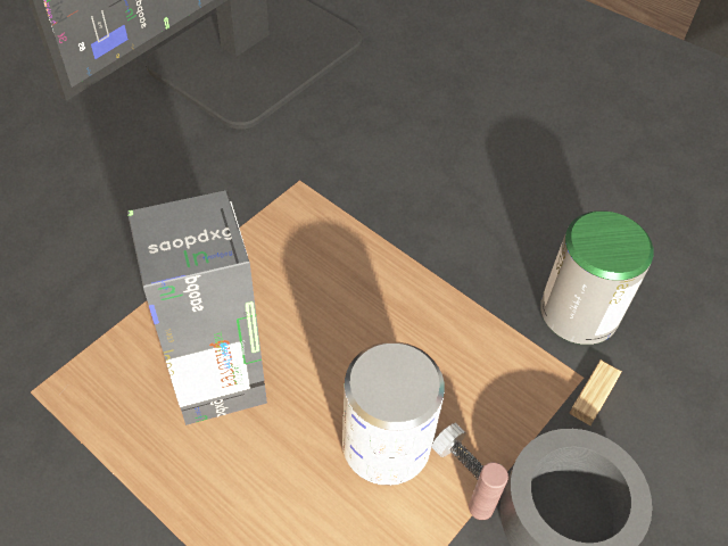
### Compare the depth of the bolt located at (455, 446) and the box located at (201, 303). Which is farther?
bolt

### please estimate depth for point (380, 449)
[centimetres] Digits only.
62.2

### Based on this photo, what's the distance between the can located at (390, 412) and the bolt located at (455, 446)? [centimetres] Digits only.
11.0

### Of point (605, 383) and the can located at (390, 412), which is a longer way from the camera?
point (605, 383)

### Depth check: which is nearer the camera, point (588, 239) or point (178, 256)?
point (178, 256)

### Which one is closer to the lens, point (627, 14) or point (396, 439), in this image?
point (396, 439)

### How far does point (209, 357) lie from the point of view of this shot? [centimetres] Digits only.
63.1

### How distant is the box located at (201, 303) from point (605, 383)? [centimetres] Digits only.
36.6

